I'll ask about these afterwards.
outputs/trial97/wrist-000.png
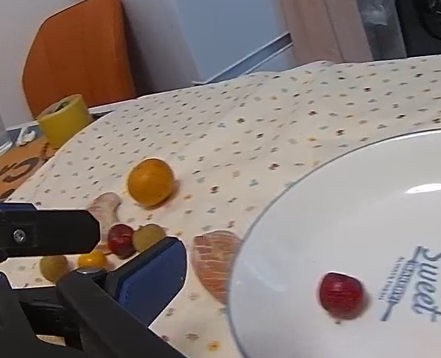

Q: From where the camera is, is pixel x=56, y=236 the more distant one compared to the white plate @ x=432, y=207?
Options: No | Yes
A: No
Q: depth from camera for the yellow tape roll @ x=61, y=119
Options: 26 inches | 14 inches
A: 26 inches
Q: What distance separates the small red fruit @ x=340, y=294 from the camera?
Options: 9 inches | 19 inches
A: 9 inches
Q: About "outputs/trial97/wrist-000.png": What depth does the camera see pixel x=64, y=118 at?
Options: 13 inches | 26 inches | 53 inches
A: 26 inches
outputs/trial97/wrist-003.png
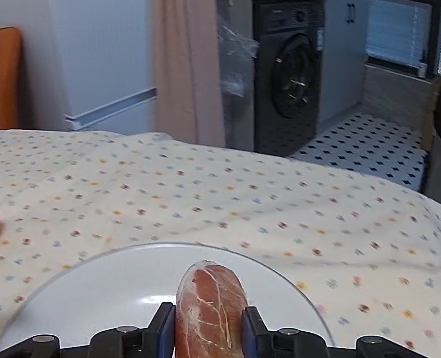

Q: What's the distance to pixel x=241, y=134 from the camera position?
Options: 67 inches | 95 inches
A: 67 inches
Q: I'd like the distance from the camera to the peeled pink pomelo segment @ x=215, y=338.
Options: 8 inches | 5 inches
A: 5 inches
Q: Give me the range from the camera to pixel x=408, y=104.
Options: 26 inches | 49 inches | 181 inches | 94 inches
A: 94 inches
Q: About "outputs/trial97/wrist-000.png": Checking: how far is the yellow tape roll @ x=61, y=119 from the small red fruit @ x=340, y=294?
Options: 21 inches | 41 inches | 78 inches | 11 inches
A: 21 inches
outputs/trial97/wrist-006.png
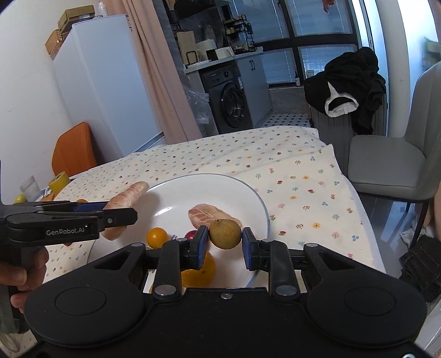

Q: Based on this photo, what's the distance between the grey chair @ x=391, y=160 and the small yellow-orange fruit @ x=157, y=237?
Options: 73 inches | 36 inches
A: 36 inches
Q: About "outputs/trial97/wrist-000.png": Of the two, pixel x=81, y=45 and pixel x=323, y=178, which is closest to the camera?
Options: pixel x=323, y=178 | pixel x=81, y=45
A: pixel x=323, y=178
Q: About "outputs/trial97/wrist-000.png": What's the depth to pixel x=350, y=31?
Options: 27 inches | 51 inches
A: 51 inches
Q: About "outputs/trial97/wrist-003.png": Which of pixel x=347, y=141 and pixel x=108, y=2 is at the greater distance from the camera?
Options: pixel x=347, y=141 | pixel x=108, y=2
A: pixel x=347, y=141
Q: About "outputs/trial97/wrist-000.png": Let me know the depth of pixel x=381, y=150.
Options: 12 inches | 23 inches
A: 12 inches
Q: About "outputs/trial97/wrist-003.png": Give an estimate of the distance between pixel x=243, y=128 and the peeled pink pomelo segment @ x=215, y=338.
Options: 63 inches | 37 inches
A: 63 inches
